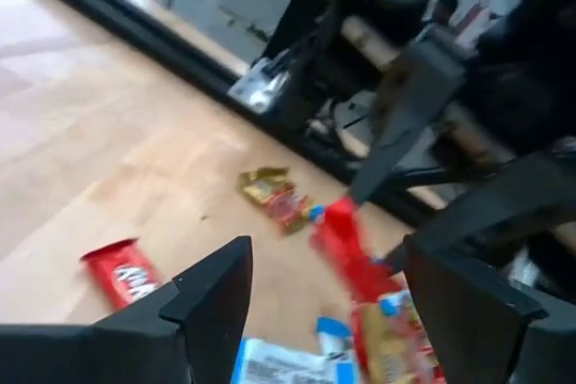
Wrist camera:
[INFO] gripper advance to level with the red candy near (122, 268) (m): 0.084
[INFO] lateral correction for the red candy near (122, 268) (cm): 11.4 to the left
